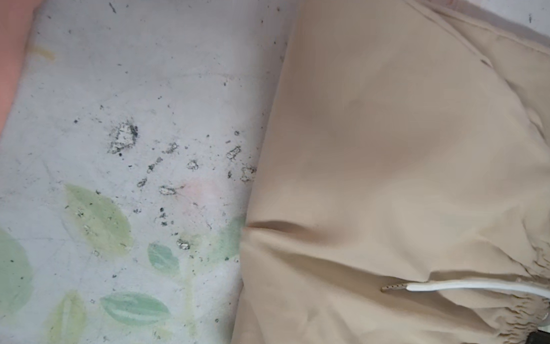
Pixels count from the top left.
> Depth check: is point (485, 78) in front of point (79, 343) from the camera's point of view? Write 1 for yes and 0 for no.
1
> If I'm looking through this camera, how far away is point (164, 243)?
Maybe 21 centimeters.
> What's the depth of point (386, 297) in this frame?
Roughly 20 centimeters.
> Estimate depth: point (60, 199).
It's roughly 20 centimeters from the lens.
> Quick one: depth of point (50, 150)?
Estimated at 20 centimeters.
